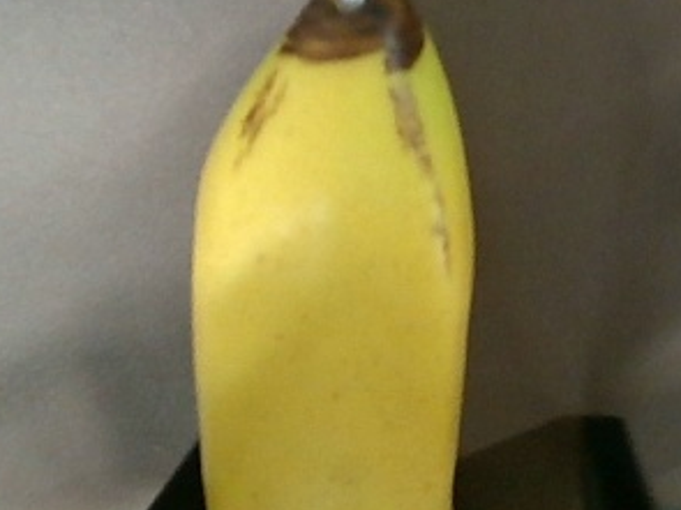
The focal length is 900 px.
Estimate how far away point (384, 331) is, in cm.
10.2
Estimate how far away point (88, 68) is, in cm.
12.2
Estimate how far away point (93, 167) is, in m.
0.13
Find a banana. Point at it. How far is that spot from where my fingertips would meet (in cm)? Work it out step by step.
Where the fingertips would meet: at (419, 463), depth ≈ 16.4 cm
Banana: at (333, 259), depth ≈ 9.9 cm
Forward = object depth - fingertip depth = 9.9 - 16.4 = -6.5 cm
Right of the fingertips ≈ -0.5 cm
Down from the fingertips ≈ -4.7 cm
Total distance = √(forward² + right² + down²) = √((-6.5)² + (-0.5)² + (-4.7)²) = 8.0 cm
